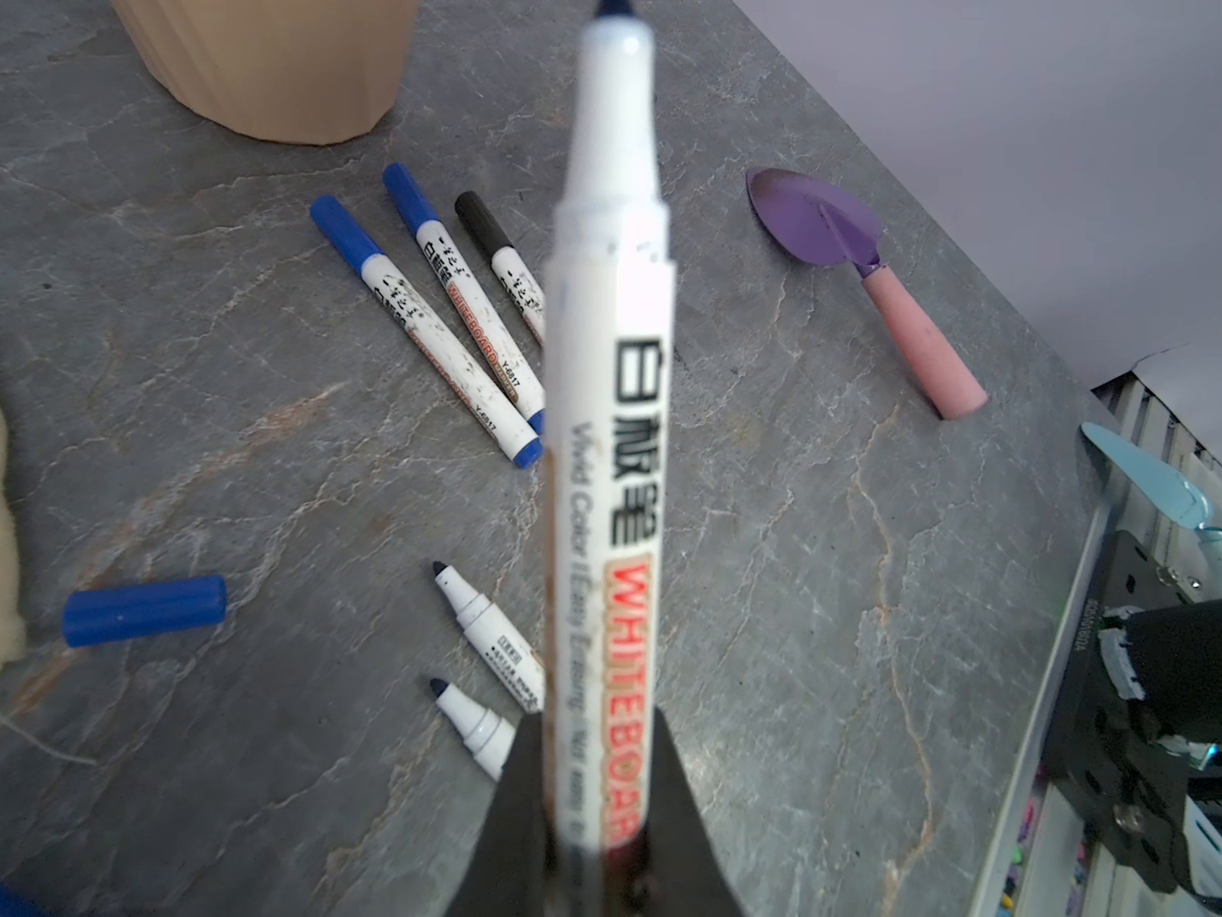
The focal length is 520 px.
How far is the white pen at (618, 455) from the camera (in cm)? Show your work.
Physical size ≈ 1.1 cm
Edges: (551, 453), (665, 457)
Apparent size = √((665 - 551)² + (457 - 453)²) = 114 px
Distance from the camera = focal length · physical size / apparent size = 520 · 1.1 / 114 = 5.0 cm
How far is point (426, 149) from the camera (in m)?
0.267
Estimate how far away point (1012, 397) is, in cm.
37.8
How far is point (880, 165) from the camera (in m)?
0.459
